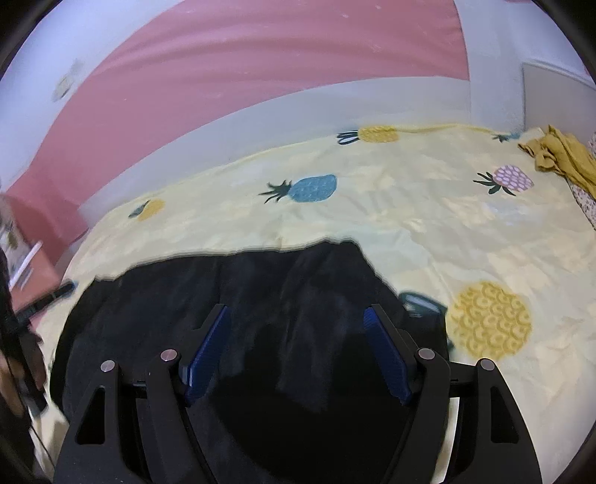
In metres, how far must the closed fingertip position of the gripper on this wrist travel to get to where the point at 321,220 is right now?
0.271

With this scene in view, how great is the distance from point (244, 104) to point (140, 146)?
0.401m

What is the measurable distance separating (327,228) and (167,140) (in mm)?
616

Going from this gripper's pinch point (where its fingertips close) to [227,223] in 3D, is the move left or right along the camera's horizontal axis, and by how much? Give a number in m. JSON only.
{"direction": "left", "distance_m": 0.144}

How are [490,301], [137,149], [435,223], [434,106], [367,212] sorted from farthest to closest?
[137,149]
[434,106]
[367,212]
[435,223]
[490,301]

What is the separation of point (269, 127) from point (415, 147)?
40.9 cm

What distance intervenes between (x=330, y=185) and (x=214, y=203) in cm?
28.6

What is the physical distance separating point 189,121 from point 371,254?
645 millimetres

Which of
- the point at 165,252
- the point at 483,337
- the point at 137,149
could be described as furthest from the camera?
the point at 137,149

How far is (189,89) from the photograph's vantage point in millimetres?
498

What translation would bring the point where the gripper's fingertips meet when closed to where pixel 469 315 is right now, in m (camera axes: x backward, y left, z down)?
(-0.061, -0.187, 0.036)

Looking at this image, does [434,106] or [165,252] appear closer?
[165,252]

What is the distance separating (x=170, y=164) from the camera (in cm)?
65.6

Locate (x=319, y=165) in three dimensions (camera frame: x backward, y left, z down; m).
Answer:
(-0.524, -0.053, -0.201)

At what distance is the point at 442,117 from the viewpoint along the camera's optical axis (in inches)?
20.93

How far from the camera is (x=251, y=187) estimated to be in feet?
1.755

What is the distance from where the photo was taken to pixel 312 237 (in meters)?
0.356

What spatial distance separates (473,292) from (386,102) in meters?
0.578

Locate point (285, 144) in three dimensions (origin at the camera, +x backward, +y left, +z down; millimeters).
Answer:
(-632, 35, -312)

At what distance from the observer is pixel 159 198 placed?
0.671m

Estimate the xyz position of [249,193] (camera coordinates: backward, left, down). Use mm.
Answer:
(-520, 113, -131)

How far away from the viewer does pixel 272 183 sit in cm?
52.2

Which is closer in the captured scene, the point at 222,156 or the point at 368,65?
the point at 368,65

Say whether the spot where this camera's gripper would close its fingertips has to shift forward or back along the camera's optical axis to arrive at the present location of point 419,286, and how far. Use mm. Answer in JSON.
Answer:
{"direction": "forward", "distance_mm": 111}

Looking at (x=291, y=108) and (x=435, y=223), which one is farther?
(x=291, y=108)

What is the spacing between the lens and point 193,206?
551 mm

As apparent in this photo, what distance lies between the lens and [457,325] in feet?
0.619
